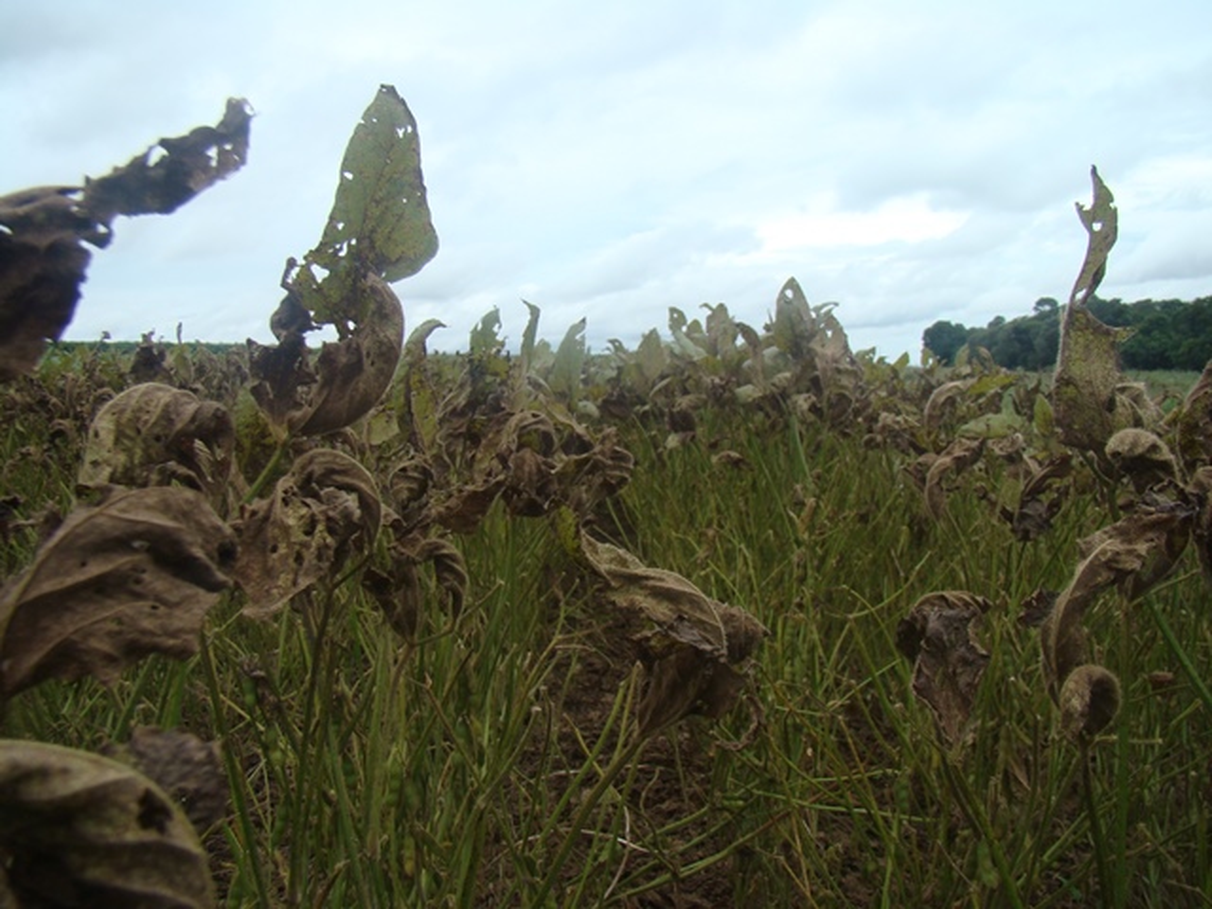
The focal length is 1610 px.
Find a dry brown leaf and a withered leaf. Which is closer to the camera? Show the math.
Dry brown leaf: at (1097, 572), depth: about 60.0 cm
Withered leaf: at (1091, 341), depth: about 70.2 cm
Compare the depths: 60.0 < 70.2
Closer: dry brown leaf
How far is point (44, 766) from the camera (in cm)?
39.6
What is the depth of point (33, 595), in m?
0.424
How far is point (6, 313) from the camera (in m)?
0.450
